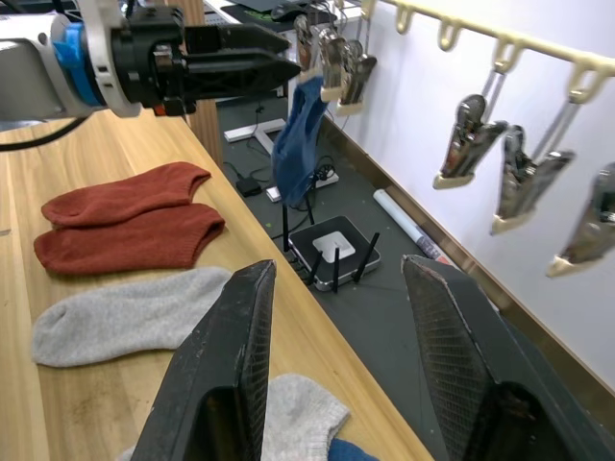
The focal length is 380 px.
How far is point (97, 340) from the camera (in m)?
0.328
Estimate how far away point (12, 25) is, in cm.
21.8
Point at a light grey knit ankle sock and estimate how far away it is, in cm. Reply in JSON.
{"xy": [110, 322], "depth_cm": 34.0}
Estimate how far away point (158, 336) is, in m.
0.336
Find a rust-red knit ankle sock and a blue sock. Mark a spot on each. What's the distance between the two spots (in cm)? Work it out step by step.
Rust-red knit ankle sock: at (169, 184), depth ≈ 48.1 cm
Blue sock: at (344, 447), depth ≈ 27.1 cm
Offset across the image ≈ 29.8 cm
Depth offset = 48.1 - 27.1 = 21.0 cm
Total distance = √(offset across the image² + depth offset²) = √(29.8² + 21.0²) = 36.5 cm
